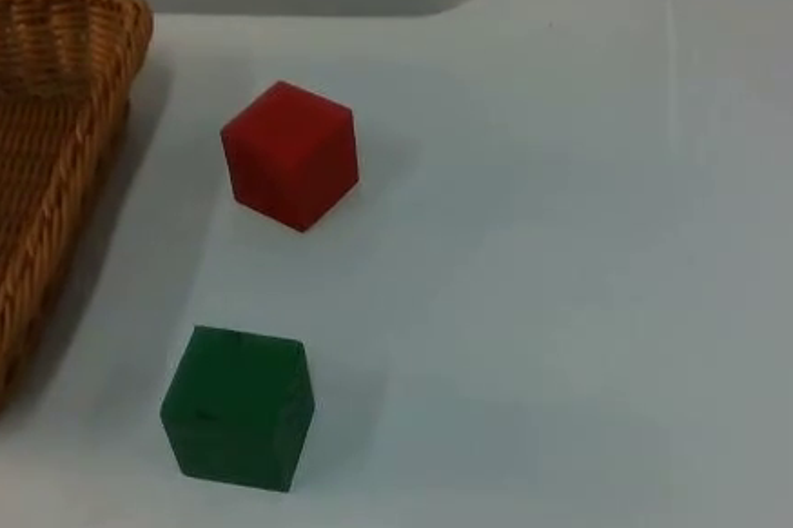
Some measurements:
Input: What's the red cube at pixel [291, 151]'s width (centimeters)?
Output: Just about 7.5 cm.
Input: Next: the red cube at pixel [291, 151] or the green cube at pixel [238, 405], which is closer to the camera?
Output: Closer: the green cube
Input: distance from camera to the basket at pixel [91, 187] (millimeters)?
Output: It's about 562 mm away.
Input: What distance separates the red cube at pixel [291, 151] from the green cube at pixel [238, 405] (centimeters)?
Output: roughly 16.0 cm
